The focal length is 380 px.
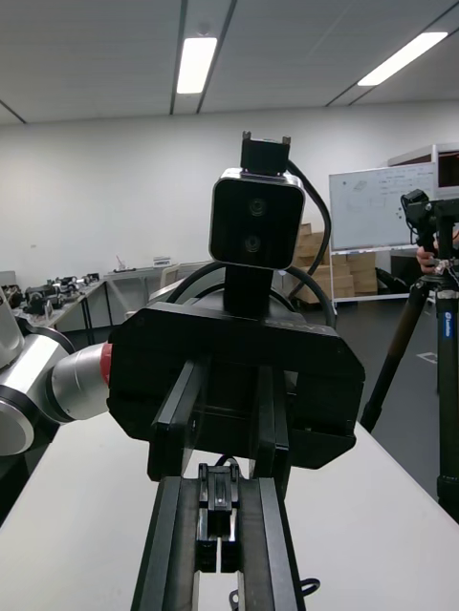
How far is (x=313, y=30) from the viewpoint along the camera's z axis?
3207 mm

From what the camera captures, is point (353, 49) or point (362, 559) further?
point (353, 49)

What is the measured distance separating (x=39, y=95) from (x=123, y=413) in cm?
470.8

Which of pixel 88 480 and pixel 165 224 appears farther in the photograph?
pixel 165 224

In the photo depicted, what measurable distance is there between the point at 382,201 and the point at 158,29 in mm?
2988

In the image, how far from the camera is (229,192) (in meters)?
0.165

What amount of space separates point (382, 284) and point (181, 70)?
359.1cm

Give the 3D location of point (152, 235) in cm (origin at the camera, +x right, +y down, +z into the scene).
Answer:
(-91.3, -90.9, 479.5)

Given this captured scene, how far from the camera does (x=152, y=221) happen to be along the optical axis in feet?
15.698

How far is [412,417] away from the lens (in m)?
2.290

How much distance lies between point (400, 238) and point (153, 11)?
3.450 m

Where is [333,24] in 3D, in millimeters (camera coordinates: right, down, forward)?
(927, -2404, 3158)

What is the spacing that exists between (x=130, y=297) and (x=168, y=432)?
4835 millimetres

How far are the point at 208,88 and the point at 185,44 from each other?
0.945 metres

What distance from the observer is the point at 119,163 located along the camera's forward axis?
4684 mm

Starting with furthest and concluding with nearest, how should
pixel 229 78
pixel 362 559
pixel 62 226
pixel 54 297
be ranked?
pixel 62 226 → pixel 229 78 → pixel 54 297 → pixel 362 559

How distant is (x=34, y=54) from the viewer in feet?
10.329

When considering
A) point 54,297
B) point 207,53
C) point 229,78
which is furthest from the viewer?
point 229,78

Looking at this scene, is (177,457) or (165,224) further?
(165,224)

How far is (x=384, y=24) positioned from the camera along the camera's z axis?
3.236 m

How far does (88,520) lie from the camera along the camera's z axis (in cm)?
63.1

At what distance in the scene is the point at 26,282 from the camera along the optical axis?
4625 mm

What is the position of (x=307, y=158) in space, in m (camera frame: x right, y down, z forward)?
(1.095, -1.960, 4.930)
